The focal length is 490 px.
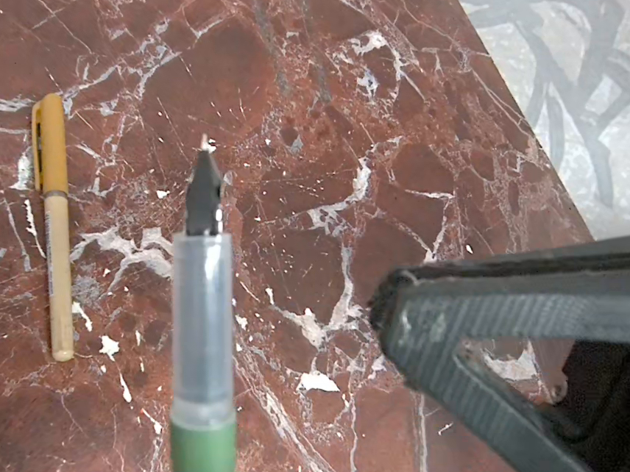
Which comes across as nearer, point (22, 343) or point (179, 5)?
point (22, 343)

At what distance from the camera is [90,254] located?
9.87 inches

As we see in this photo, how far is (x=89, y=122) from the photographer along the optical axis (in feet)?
0.92

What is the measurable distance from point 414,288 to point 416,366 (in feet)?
0.05

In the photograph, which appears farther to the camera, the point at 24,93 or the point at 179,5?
the point at 179,5

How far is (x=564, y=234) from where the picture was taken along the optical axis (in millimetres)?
559

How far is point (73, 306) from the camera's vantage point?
0.23 m

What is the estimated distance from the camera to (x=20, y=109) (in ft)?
0.84

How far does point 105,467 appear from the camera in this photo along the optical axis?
0.713 ft

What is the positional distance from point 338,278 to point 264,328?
0.239ft

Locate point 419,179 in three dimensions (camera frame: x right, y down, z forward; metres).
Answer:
(0.082, -0.043, 0.450)

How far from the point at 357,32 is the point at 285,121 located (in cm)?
14.7

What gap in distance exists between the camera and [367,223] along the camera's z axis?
391 millimetres

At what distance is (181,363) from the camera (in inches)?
3.17

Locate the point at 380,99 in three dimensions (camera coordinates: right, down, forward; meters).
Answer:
(0.052, -0.110, 0.461)

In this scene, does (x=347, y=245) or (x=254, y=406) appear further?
(x=347, y=245)

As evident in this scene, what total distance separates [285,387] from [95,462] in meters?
0.12

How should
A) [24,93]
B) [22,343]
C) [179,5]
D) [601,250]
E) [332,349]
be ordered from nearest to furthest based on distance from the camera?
[601,250]
[22,343]
[24,93]
[332,349]
[179,5]

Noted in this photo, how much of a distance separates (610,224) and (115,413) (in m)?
0.60

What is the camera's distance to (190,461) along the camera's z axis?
0.262ft

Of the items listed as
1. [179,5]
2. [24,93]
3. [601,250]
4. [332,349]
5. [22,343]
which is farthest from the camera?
[179,5]

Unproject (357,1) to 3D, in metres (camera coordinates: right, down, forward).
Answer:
(0.034, -0.205, 0.497)

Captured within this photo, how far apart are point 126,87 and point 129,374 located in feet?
0.56
